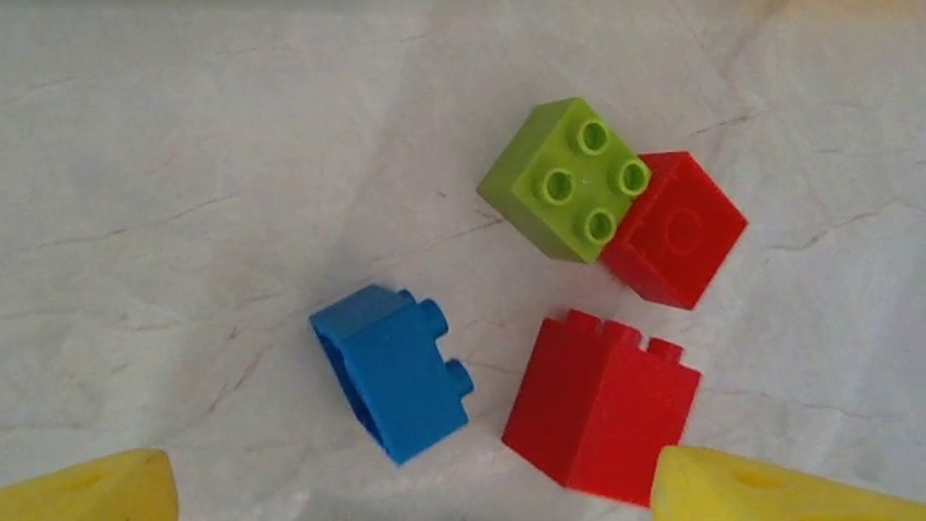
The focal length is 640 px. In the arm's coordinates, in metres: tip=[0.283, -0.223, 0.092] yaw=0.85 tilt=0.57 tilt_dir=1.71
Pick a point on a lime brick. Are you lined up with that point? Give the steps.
Lime brick: pixel (567, 178)
Going straight down, the gripper lands at: (300, 373)
Gap right in the image ≈ 0.060 m
Gap up in the image ≈ 0.048 m
Image right, in the arm's axes = (cos(yaw), sin(yaw)) = (cos(0.85), sin(0.85)) = (0.660, 0.751)
Image up, in the arm's axes = (-sin(yaw), cos(yaw)) = (-0.751, 0.660)
Move = gap right × image right + gap up × image up = 0.060 × (0.660, 0.751) + 0.048 × (-0.751, 0.660) = (0.004, 0.077) m
Goal = tip + move = (0.283, -0.223) + (0.004, 0.077) = (0.287, -0.146) m
Distance to move = √(0.004² + 0.077²) = 0.077 m
Lined up (within 0.02 m)? 0.077 ≥ 0.02, so no
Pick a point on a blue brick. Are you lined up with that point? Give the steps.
Blue brick: pixel (376, 335)
Going straight down, the gripper lands at: (300, 373)
Gap right in the image ≈ 0.009 m
Gap up in the image ≈ 0.014 m
Image right, in the arm's axes = (cos(yaw), sin(yaw)) = (cos(0.85), sin(0.85)) = (0.660, 0.751)
Image up, in the arm's axes = (-sin(yaw), cos(yaw)) = (-0.751, 0.660)
Move = gap right × image right + gap up × image up = 0.009 × (0.660, 0.751) + 0.014 × (-0.751, 0.660) = (-0.005, 0.016) m
Goal = tip + move = (0.283, -0.223) + (-0.005, 0.016) = (0.278, -0.207) m
Distance to move = √((-0.005)² + 0.016²) = 0.017 m
Lined up (within 0.02 m)? 0.017 < 0.02, so yes
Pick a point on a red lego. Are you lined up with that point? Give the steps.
Red lego: pixel (603, 402)
Going straight down, the gripper lands at: (300, 373)
Gap right in the image ≈ 0.068 m
Gap up in the image ≈ -0.007 m
Image right, in the arm's axes = (cos(yaw), sin(yaw)) = (cos(0.85), sin(0.85)) = (0.660, 0.751)
Image up, in the arm's axes = (-sin(yaw), cos(yaw)) = (-0.751, 0.660)
Move = gap right × image right + gap up × image up = 0.068 × (0.660, 0.751) + (-0.007) × (-0.751, 0.660) = (0.050, 0.046) m
Goal = tip + move = (0.283, -0.223) + (0.050, 0.046) = (0.333, -0.177) m
Distance to move = √(0.050² + 0.046²) = 0.068 m
Lined up (within 0.02 m)? 0.068 ≥ 0.02, so no
